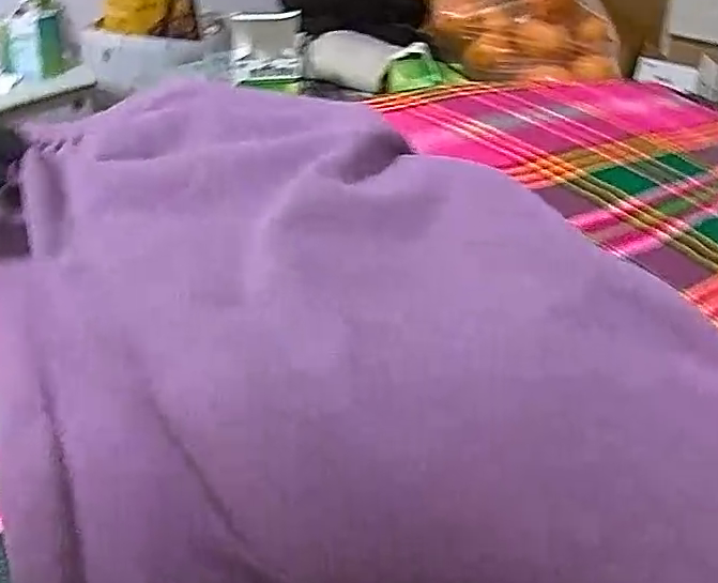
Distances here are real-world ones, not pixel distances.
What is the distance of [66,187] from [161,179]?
5.8 cm

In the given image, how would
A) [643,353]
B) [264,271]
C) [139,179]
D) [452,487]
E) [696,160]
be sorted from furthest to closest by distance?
[696,160], [139,179], [264,271], [643,353], [452,487]

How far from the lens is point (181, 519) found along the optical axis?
0.522ft

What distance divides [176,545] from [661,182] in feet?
1.21

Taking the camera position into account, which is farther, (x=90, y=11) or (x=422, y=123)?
(x=90, y=11)

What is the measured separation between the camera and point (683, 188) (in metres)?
0.39

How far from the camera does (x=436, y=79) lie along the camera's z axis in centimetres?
82.9

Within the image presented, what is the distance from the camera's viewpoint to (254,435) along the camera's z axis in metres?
0.18

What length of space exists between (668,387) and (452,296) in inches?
3.06

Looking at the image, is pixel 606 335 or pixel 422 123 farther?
pixel 422 123

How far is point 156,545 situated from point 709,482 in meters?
0.15

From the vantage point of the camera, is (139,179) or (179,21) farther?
(179,21)

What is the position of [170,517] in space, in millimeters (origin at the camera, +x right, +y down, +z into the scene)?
(-50, 58, 160)

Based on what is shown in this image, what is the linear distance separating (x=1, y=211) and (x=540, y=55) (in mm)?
771

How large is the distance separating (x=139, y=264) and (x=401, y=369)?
12.1 centimetres

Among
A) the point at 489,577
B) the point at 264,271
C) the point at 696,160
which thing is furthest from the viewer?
the point at 696,160

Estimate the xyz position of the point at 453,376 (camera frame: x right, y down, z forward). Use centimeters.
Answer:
(2.8, 2.5, 19.4)

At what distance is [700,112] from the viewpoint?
58.4cm

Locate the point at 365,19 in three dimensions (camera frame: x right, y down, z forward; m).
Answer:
(0.011, -0.430, 0.972)

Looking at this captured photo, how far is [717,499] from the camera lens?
156 mm

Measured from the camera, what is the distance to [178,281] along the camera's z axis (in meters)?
0.24

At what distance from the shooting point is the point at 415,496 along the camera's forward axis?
0.532ft

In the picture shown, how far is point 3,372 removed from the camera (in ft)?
0.69
